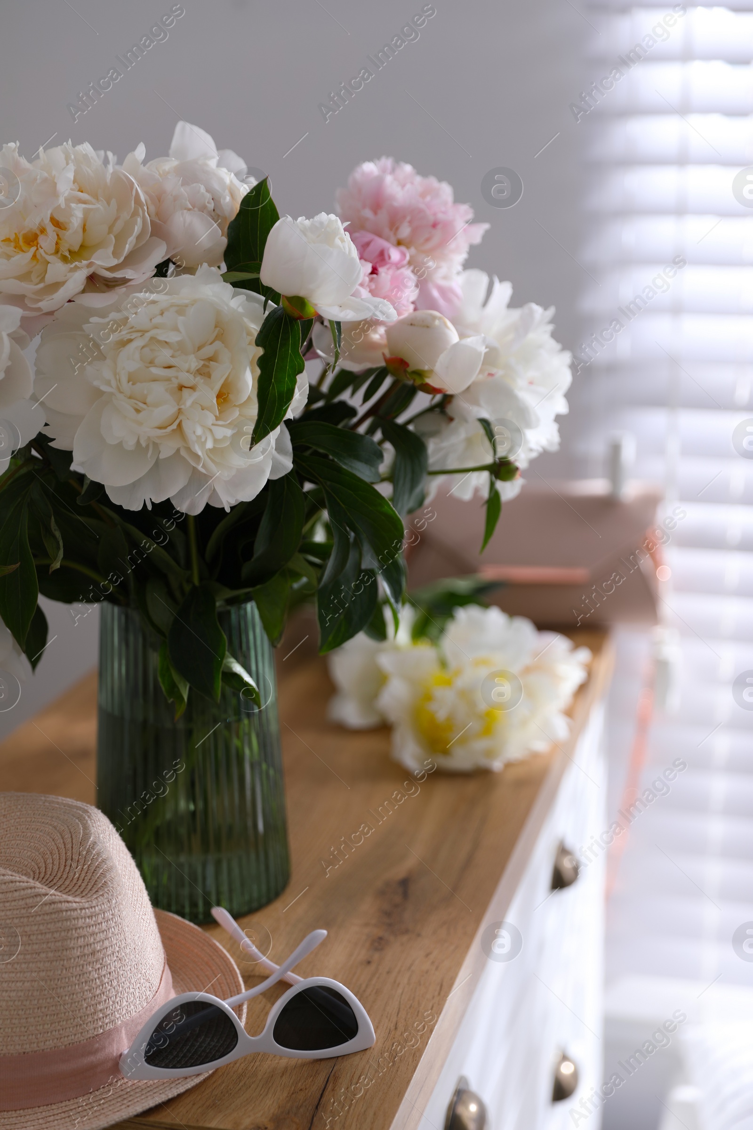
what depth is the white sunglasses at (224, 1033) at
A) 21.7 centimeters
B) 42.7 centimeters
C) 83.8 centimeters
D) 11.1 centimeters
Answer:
C
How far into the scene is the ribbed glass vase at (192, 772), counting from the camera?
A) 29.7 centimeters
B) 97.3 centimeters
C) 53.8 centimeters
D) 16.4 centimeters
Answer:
B
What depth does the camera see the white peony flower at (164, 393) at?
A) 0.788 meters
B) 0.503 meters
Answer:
A
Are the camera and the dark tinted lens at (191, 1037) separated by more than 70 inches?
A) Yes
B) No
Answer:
B
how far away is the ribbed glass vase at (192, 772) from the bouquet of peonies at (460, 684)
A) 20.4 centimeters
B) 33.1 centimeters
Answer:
B
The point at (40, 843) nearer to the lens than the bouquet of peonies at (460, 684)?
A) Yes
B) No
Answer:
A
